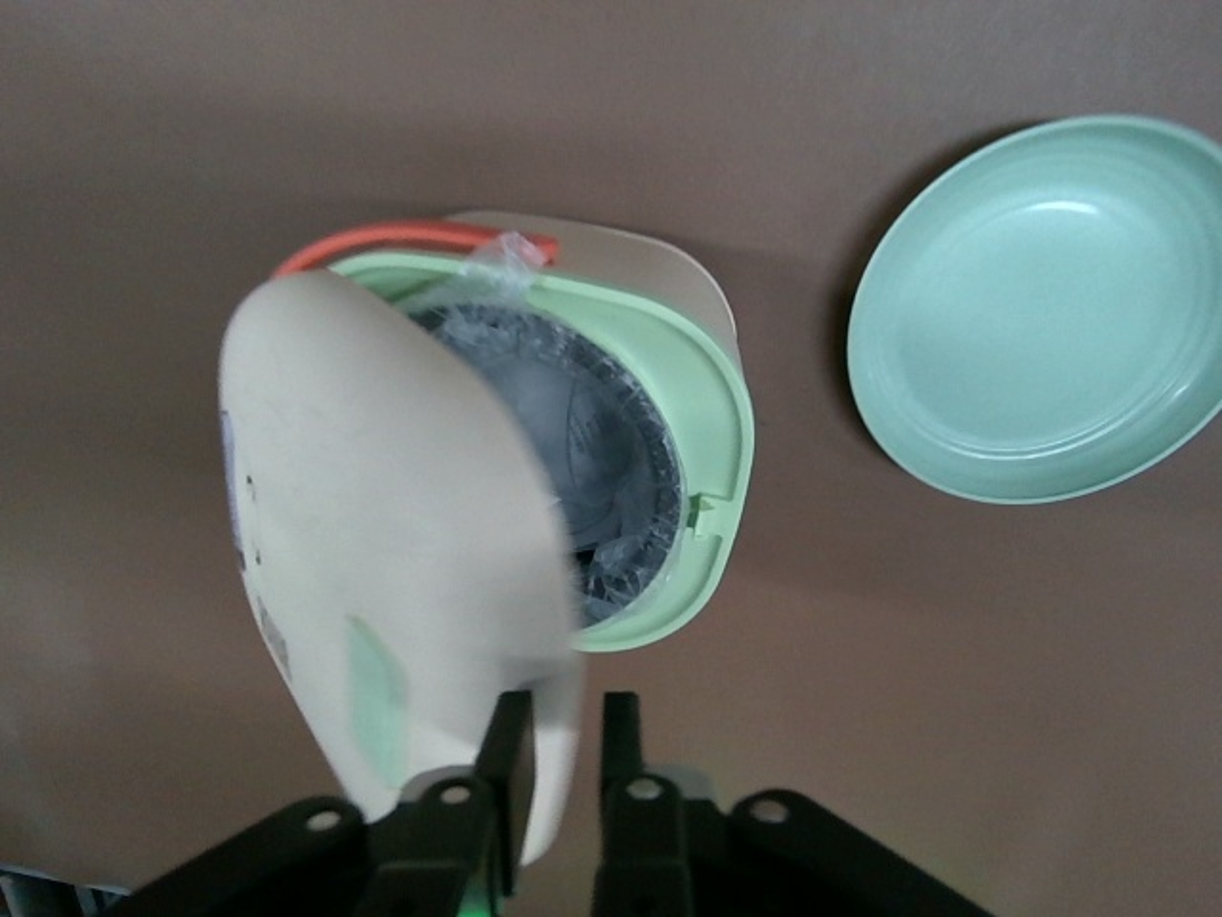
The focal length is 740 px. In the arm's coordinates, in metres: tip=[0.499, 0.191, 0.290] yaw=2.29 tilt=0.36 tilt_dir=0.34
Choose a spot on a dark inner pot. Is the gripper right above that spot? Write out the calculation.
Dark inner pot: pixel (583, 469)
Where the gripper would land: (584, 671)
Gap right in the image ≈ -0.020 m
Gap up in the image ≈ -0.004 m
Image right, in the arm's axes = (cos(yaw), sin(yaw)) = (cos(2.29), sin(2.29)) = (-0.659, 0.752)
Image up, in the arm's axes = (-sin(yaw), cos(yaw)) = (-0.752, -0.659)
Move = gap right * image right + gap up * image up = -0.020 * (-0.659, 0.752) + (-0.004) * (-0.752, -0.659) = (0.016, -0.012) m
Goal = tip + move = (0.499, 0.191) + (0.016, -0.012) = (0.515, 0.179) m
Distance to move = sqrt(0.016^2 + (-0.012)^2) = 0.02000 m
Lined up (within 0.02 m)? 0.02000 >= 0.02, so no
